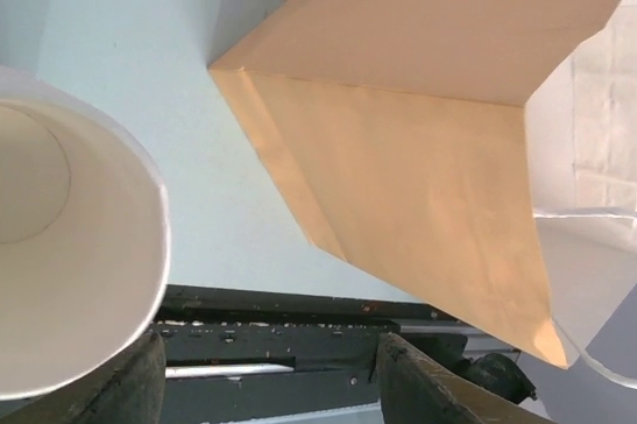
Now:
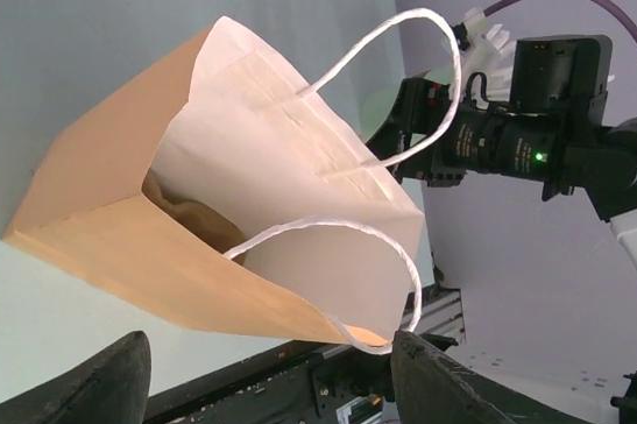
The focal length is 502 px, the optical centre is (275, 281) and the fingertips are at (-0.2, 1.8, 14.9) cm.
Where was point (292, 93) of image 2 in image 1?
out of view
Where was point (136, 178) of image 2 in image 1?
[524, 88]
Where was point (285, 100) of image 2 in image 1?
[627, 76]
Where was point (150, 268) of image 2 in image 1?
[382, 178]
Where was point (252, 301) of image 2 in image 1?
[473, 262]
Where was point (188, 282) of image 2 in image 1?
[418, 212]
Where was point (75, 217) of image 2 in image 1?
[365, 89]
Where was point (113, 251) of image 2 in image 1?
[358, 142]
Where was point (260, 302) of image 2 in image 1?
[482, 267]
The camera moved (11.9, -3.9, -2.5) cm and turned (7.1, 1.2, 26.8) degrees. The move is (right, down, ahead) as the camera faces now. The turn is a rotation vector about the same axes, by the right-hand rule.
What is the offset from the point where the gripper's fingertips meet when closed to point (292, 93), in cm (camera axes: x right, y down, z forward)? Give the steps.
Match in image 1: out of view, so can't triangulate
Estimated depth ≈ 31.4 cm
Right of the camera = (x - centre x) × depth / focal length = (292 - 275) × 31.4 / 502 = 1.1 cm
Down from the camera = (y - centre y) × depth / focal length = (93 - 281) × 31.4 / 502 = -11.8 cm
From the fingertips = (right, down, depth) - fingertips = (1.1, -11.8, 31.4) - (-0.2, 1.8, 14.9) = (1.3, -13.6, 16.5) cm
Would closing now pinch that exact spot? no
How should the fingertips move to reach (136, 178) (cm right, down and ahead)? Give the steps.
Match in image 1: (524, 88)
Lens distortion: small
With the camera's turn undone = (524, 88) rotated by (-7.1, -1.2, -26.8) degrees = (406, 73)
Parallax in x = 406 - 136 = 270 px
Pixels from centre = 406 - 275 = 131 px
Depth = (focal length × move right - pixels from centre × move ahead) / parallax = (502 × 11.9 - 131 × (-2.5)) / 270 = (5973.8 - (-327.5)) / 270 = 6301.3 / 270 = 23.3 cm
Right of the camera = (x - centre x) × depth / focal length = (136 - 275) × 23.3 / 502 = -6.5 cm
Down from the camera = (y - centre y) × depth / focal length = (178 - 281) × 23.3 / 502 = -4.8 cm
From the fingertips = (right, down, depth) - fingertips = (-6.5, -4.8, 23.3) - (-0.2, 1.8, 14.9) = (-6.3, -6.6, 8.4) cm
Would closing now pinch that exact spot? no
